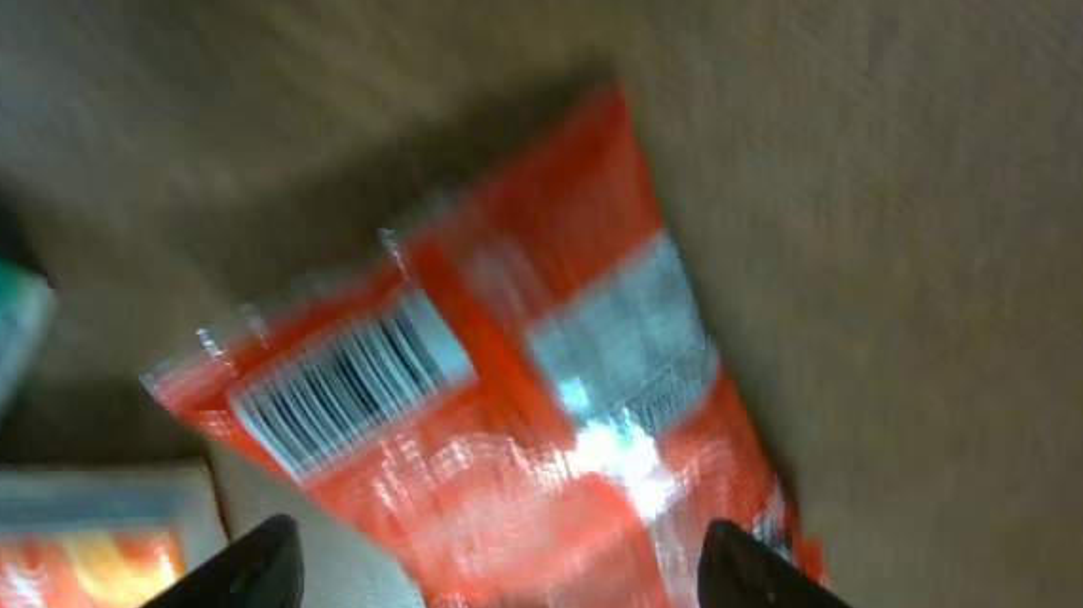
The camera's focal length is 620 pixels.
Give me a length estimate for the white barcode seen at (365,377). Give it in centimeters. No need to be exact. 4cm
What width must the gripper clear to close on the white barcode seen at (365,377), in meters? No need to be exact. 0.02m
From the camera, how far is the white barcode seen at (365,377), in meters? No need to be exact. 0.12m
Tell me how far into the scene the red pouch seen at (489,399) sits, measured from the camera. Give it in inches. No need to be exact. 5in
